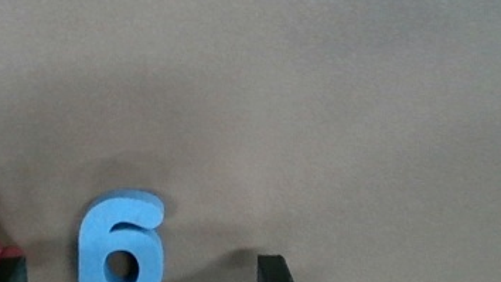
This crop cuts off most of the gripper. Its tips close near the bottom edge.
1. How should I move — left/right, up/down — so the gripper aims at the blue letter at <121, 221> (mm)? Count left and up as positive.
+5, +22
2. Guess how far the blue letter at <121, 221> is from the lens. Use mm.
151
